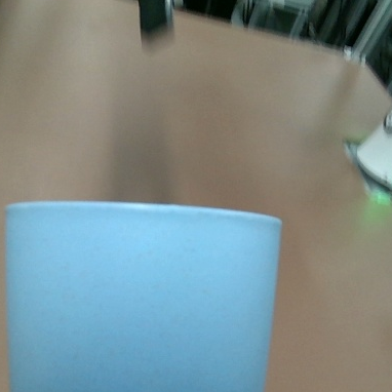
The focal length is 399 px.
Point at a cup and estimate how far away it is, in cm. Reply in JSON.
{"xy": [144, 338], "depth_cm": 9.1}
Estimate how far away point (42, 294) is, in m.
0.095
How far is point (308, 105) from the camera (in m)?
1.042
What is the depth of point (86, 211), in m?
0.088
